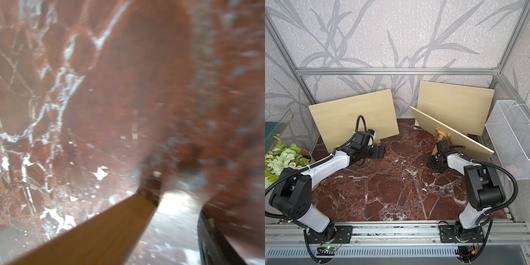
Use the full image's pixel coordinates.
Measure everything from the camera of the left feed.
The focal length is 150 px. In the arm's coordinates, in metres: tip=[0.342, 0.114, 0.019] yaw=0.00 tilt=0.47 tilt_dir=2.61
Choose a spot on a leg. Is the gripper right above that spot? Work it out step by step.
Leg: at (96, 232)
Going straight down, the gripper lands at: (155, 218)
Error right in the image ~ -0.014 m
Error up in the image ~ 0.015 m, after correcting for the viewing angle (in raw pixels, the point is below the landing spot)
Image right, in the arm's axes = (cos(yaw), sin(yaw)) = (cos(0.00), sin(0.00)) = (1.000, 0.000)
Image up, in the arm's axes = (-sin(yaw), cos(yaw)) = (0.000, 1.000)
Move = error right * image right + error up * image up = -0.014 * (1.000, 0.000) + 0.015 * (0.000, 1.000) = (-0.014, 0.015) m
Target = tip + move = (0.342, 0.114) + (-0.014, 0.015) = (0.328, 0.129) m
Distance to move = sqrt((-0.014)**2 + 0.015**2) = 0.021 m
Lined up (within 0.02 m)? 0.021 >= 0.02, so no
